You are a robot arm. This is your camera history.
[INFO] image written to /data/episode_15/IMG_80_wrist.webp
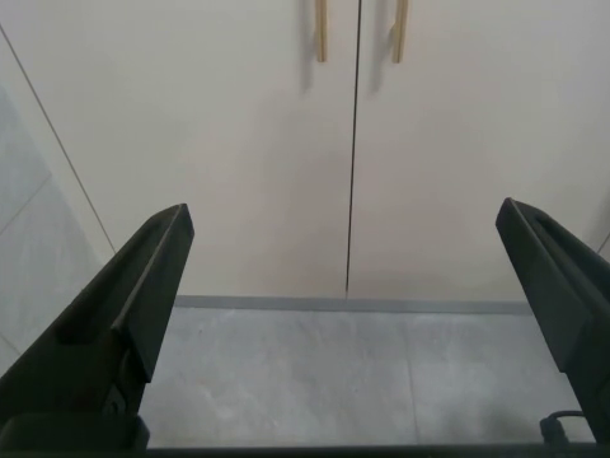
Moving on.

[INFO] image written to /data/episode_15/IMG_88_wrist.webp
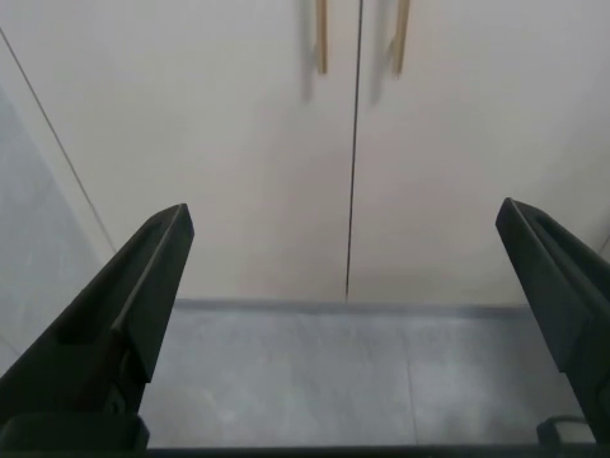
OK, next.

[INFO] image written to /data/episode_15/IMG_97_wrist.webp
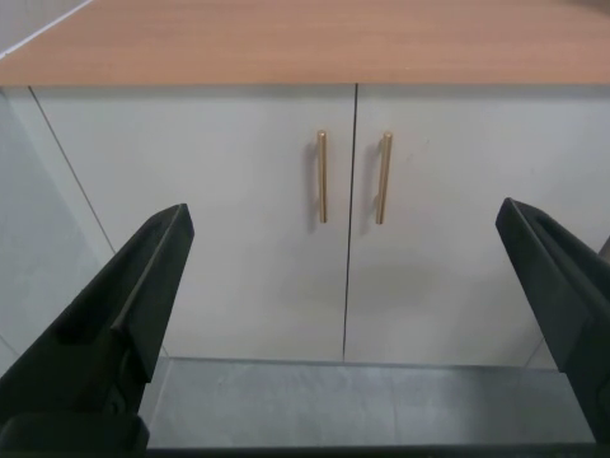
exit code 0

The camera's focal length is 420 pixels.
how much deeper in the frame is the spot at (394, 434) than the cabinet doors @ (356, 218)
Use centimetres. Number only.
28.1

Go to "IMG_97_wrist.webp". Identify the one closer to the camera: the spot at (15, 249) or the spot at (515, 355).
spot at (15, 249)

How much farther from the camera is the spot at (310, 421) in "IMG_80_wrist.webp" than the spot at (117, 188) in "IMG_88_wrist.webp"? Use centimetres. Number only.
9.2

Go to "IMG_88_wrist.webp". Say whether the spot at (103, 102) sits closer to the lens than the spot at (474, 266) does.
yes

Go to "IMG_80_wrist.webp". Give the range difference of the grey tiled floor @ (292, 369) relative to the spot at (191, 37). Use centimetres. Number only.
31.0

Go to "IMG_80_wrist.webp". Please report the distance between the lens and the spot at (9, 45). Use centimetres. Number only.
47.7

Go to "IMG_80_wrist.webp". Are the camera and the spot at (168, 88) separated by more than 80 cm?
no

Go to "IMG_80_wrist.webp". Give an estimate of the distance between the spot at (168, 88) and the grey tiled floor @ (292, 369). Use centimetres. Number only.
51.9

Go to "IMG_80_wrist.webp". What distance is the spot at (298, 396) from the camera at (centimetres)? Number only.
73.1

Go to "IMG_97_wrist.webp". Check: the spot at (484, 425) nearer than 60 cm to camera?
no

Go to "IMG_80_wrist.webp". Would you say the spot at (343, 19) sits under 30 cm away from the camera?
no

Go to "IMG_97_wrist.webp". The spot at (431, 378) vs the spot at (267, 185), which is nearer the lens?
spot at (267, 185)

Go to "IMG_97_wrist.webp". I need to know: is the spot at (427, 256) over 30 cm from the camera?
yes

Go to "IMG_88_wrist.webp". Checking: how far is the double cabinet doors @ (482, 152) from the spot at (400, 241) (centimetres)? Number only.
18.4

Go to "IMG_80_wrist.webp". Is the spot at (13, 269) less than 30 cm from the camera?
no

